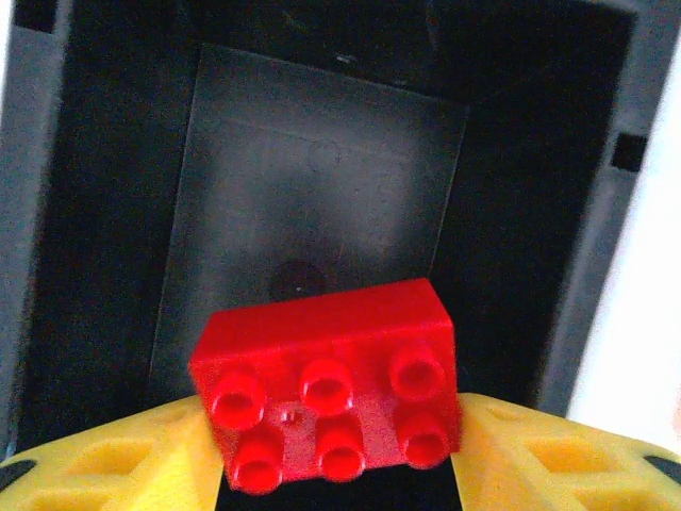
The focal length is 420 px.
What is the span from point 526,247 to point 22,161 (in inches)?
4.34

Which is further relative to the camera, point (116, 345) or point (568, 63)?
point (116, 345)

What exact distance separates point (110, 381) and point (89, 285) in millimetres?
39

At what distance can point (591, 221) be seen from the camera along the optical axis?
0.278 feet

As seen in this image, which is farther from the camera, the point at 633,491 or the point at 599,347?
the point at 599,347

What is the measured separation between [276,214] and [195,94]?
50mm

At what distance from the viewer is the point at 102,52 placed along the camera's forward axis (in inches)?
3.50

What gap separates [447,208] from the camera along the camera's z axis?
15.8 centimetres

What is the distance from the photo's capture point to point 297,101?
0.490ft

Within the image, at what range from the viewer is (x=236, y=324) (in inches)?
3.29

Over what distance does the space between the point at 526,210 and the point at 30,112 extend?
11.1 cm

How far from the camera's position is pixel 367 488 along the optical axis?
15.2cm

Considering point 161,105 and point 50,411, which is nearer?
point 50,411

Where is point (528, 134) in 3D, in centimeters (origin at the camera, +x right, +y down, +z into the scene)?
(5.3, -3.3, 11.3)

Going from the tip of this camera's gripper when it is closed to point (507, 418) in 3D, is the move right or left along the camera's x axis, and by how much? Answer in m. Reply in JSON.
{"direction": "right", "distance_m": 0.031}

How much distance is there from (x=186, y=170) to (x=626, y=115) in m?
0.130

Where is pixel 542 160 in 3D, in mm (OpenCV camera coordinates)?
(53, -24, 105)

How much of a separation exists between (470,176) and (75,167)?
116 millimetres

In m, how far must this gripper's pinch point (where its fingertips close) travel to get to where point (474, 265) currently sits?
0.065

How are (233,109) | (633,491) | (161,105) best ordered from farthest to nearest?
(233,109), (161,105), (633,491)

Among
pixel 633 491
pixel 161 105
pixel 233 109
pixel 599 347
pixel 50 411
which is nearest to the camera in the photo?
pixel 633 491

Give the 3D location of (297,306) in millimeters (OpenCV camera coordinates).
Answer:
(-8, 10, 86)

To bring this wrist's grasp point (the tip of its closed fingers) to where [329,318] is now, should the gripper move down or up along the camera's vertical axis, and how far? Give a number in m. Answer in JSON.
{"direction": "up", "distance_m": 0.023}

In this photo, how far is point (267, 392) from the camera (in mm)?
76

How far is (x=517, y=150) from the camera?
0.117 metres

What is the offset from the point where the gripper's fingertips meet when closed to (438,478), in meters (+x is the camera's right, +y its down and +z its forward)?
(0.032, 0.034, 0.037)

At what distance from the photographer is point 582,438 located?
6.9 centimetres
